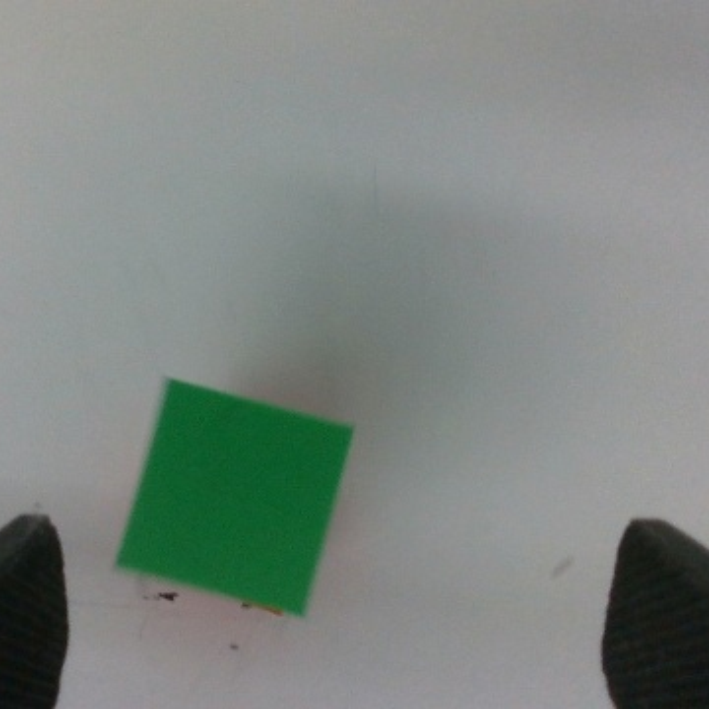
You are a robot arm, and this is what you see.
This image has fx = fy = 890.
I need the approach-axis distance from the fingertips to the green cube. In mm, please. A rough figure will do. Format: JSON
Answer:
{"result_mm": 77}
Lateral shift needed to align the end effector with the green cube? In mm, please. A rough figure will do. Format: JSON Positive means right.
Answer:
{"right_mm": -16}
